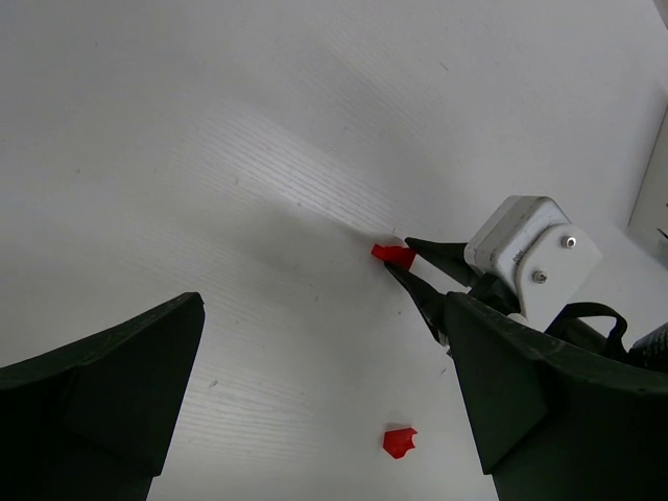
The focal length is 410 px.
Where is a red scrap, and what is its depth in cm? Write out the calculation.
Location: (398, 443)
Edge pixels: (383, 443), (412, 443)
Apparent size = 412 − 383 = 29 px
True size ≈ 2.8 cm
Distance from the camera = focal length × true size ÷ apparent size = 410 × 2.8 ÷ 29 = 39.6 cm
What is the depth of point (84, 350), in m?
0.092
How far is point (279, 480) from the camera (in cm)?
32.2
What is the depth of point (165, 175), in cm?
25.1
